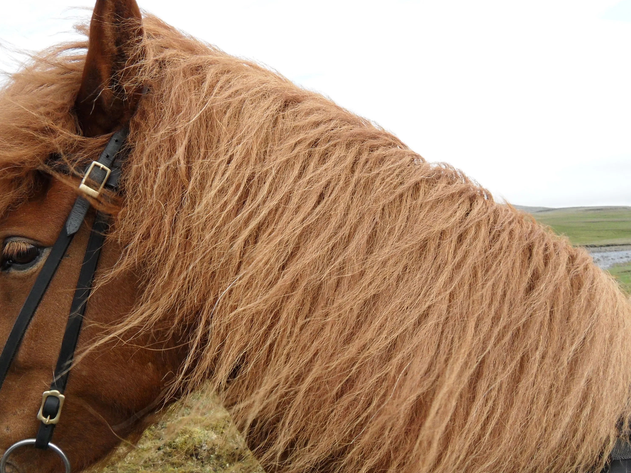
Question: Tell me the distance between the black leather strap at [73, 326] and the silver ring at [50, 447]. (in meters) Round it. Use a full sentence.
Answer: The distance of the black leather strap at [73, 326] from the silver ring at [50, 447] is about 0.14 m.

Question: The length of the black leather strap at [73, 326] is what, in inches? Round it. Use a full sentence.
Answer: Tip to tip, the black leather strap at [73, 326] measures about 10 in.

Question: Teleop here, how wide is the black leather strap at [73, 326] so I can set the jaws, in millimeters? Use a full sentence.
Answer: The span of the black leather strap at [73, 326] from edge to edge is 17 mm.

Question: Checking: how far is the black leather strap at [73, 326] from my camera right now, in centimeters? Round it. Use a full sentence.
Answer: Relative to the camera, the black leather strap at [73, 326] sits at a depth of 53 cm.

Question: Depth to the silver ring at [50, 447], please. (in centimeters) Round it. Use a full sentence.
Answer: The silver ring at [50, 447] lies at roughly 55 cm from the camera.

